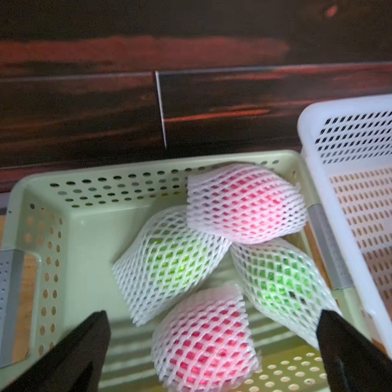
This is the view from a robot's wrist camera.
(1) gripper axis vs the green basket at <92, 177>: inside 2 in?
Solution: No
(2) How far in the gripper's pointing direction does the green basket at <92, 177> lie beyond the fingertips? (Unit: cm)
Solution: 13.8
